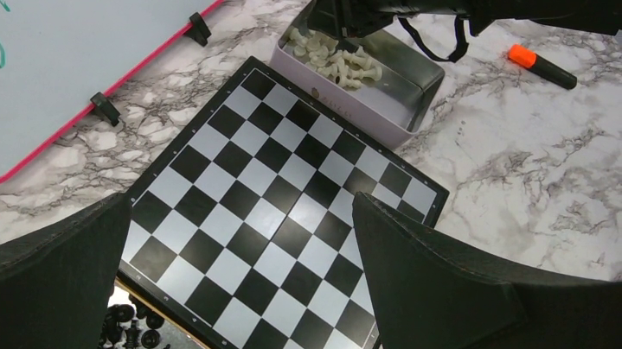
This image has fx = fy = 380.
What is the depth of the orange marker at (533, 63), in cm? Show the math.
True span ≈ 11.1 cm
Edge pixels: (509, 49), (574, 86)
Apparent span = √((574 - 509)² + (86 - 49)²) = 75 px
Depth = focal length · true span / apparent span = 380 · 11.1 / 75 = 56.2 cm
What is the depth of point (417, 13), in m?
0.315
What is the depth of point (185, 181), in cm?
37.9
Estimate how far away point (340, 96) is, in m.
0.425
